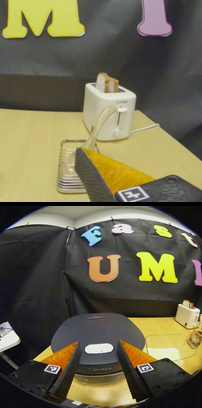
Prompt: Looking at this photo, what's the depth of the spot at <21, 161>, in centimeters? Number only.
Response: 39.8

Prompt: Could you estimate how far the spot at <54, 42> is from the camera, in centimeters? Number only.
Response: 67.8

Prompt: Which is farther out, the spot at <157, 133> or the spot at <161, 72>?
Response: spot at <161, 72>

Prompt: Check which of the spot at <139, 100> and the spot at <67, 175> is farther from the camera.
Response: spot at <139, 100>

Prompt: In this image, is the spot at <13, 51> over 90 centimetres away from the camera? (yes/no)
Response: no

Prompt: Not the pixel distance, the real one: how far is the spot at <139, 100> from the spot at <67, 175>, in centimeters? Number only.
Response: 55.9

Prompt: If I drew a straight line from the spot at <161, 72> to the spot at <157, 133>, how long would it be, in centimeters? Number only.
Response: 28.4

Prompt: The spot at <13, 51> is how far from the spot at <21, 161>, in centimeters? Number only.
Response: 52.4

